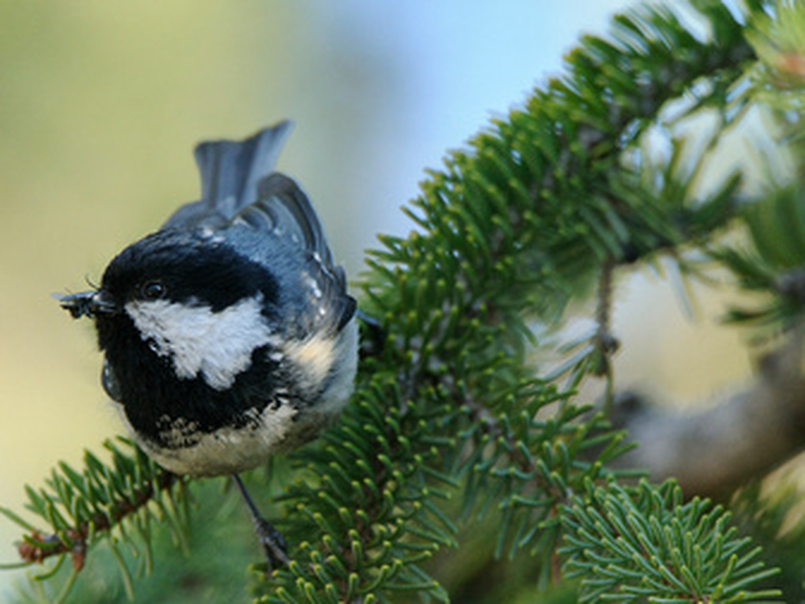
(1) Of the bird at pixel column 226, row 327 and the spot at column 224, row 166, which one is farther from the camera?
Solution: spot at column 224, row 166
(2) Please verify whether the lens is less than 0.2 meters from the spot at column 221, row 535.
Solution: no
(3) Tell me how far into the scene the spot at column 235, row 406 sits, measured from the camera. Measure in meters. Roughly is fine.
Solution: 0.33
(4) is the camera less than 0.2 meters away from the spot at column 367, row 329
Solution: no
